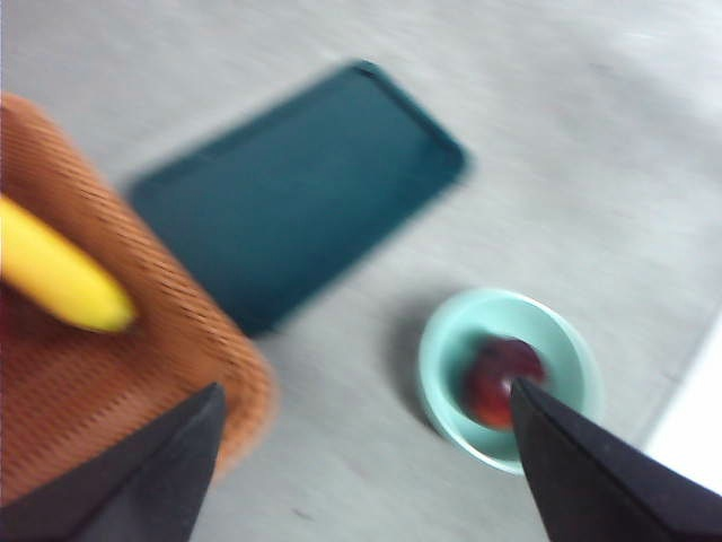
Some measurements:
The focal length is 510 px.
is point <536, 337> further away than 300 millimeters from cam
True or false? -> true
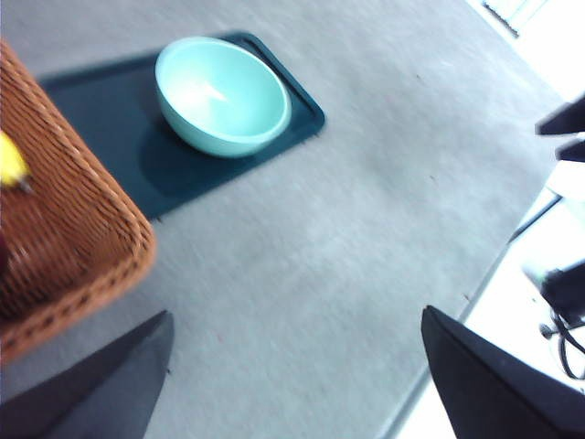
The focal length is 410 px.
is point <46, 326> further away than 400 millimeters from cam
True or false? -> false
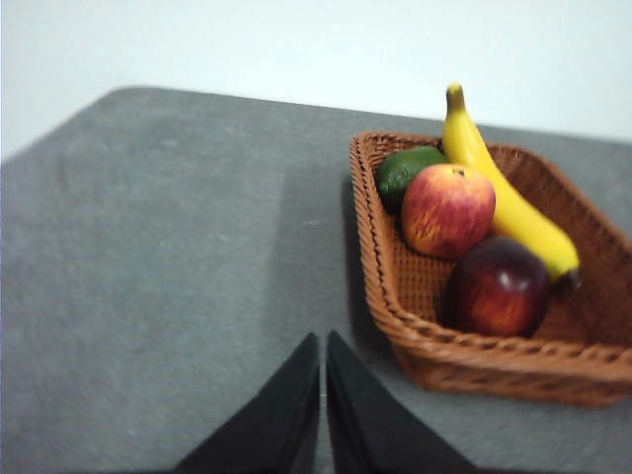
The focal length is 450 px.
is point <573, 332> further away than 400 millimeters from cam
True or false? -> false
